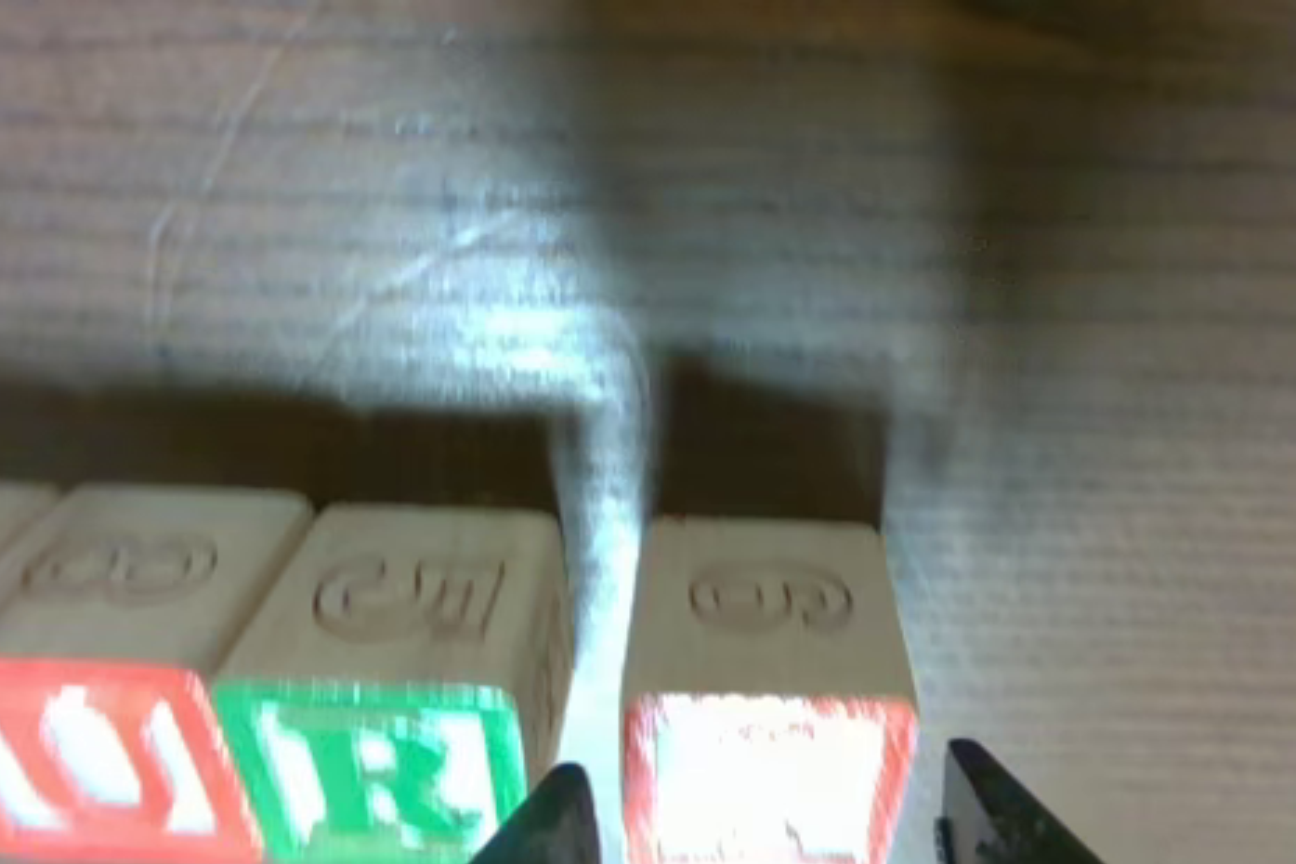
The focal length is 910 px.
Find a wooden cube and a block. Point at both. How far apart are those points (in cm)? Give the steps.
Wooden cube: pixel (391, 687), depth ≈ 8.7 cm
Block: pixel (767, 678), depth ≈ 9.2 cm
Gap in the image plane ≈ 3.7 cm
Depth gap = 9.2 − 8.7 = 0.5 cm
Straight-line distance = √(gap in the image plane² + depth gap²) = √(3.7² + 0.5²) = 3.7 cm
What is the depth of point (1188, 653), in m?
0.126
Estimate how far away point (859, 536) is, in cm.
11.1
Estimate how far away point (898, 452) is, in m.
0.107
